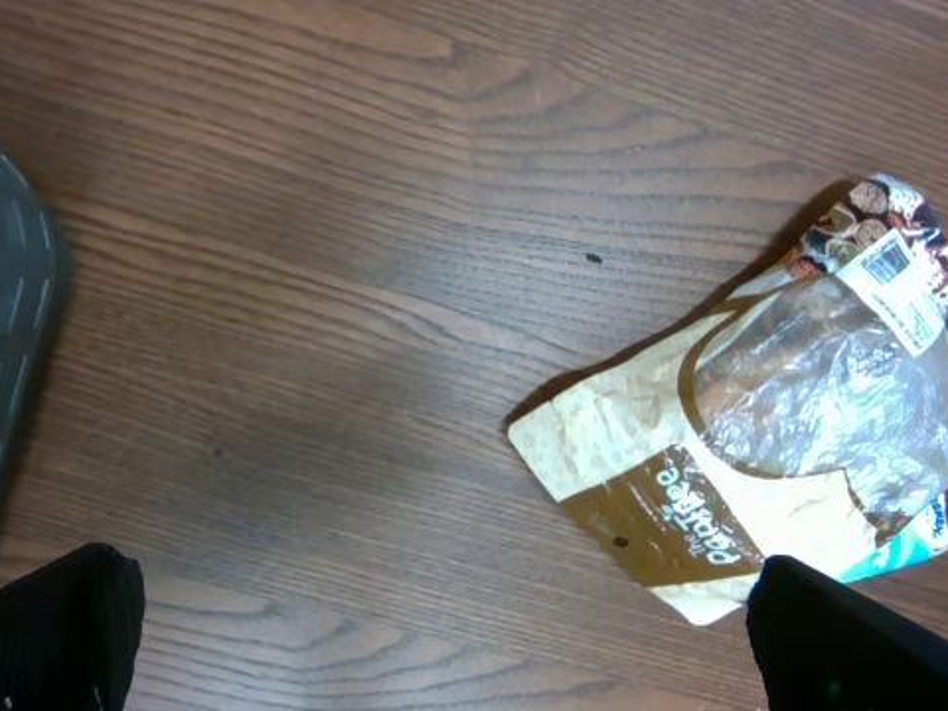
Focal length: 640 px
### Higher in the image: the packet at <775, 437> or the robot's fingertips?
the packet at <775, 437>

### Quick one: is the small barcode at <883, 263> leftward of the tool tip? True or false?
false

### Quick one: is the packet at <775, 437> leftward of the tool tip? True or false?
false

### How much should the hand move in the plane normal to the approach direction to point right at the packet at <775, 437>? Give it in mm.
right by 147 millimetres, then down by 82 millimetres

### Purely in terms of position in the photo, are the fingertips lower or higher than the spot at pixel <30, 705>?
higher

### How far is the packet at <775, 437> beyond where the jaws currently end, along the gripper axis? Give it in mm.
166 millimetres

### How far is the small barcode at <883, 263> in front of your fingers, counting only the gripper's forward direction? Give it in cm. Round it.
21 centimetres

